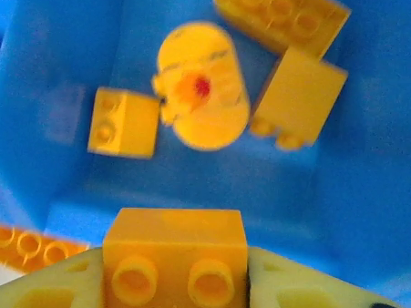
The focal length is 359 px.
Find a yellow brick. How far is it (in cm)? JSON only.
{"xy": [173, 273], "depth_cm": 7.5}
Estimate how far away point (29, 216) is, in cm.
14.2
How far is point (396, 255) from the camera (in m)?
0.12
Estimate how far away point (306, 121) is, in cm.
17.2
